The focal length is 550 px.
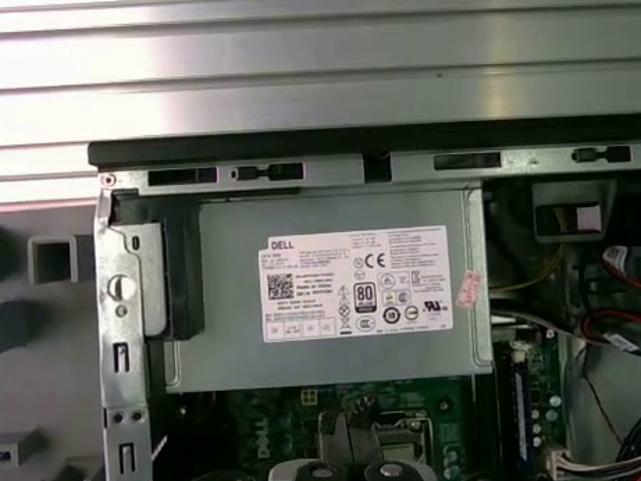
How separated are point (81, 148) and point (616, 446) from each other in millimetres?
412

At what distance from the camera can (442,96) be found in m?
0.38

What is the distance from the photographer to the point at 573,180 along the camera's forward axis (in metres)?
0.23

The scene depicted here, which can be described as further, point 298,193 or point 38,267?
point 38,267

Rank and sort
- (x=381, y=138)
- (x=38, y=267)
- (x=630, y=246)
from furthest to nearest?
(x=38, y=267), (x=630, y=246), (x=381, y=138)

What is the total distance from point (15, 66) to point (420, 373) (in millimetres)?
340

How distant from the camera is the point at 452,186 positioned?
8.83 inches

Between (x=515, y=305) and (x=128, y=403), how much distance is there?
0.26 meters

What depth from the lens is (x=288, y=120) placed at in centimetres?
38.0

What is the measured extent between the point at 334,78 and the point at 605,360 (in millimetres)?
264

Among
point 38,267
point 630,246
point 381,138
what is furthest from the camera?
point 38,267

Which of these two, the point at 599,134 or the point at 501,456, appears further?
the point at 501,456

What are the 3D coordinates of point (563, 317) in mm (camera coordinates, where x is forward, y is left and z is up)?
(369, -162, -51)

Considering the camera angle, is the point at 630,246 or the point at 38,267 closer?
the point at 630,246

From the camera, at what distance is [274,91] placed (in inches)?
14.93

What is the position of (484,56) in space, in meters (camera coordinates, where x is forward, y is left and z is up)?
(0.384, -0.115, 0.130)

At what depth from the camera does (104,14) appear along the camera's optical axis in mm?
374

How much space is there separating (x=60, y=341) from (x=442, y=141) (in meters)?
0.29

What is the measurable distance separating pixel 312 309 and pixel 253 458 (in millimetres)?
184

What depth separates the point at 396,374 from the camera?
0.742ft

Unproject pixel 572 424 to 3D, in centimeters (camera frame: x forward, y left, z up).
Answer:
(36.9, -16.7, -12.2)

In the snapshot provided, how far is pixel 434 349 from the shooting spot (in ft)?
0.74

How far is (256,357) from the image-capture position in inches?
8.81
